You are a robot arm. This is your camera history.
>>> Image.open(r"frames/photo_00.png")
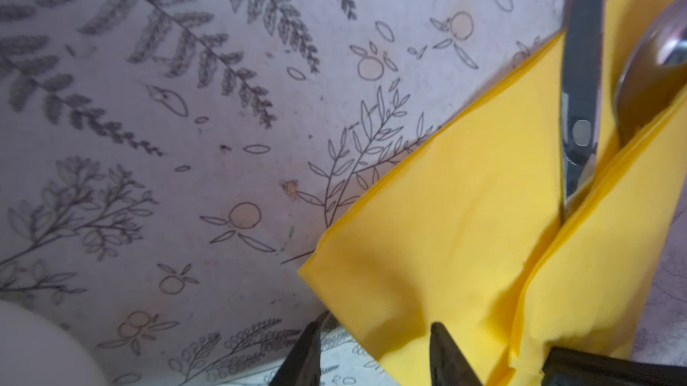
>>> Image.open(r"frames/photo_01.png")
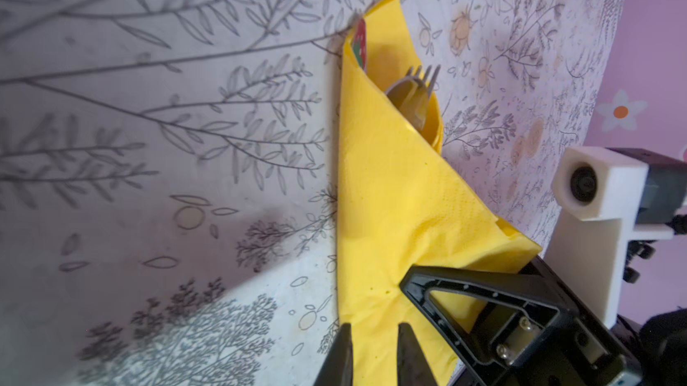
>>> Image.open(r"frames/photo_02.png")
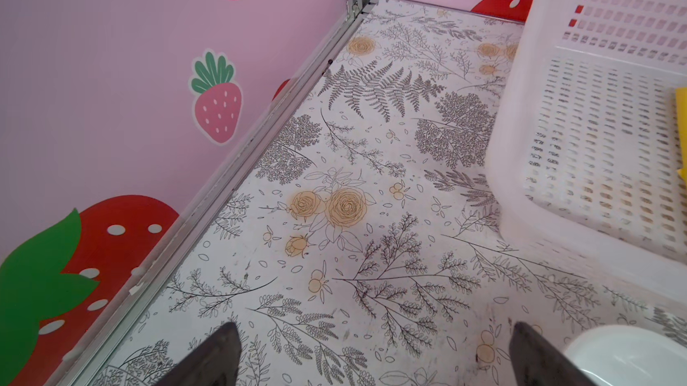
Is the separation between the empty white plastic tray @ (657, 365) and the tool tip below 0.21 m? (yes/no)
yes
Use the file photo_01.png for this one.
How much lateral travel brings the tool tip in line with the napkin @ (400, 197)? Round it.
0.01 m right
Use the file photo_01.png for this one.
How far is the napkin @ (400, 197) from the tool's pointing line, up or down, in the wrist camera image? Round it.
0.03 m up
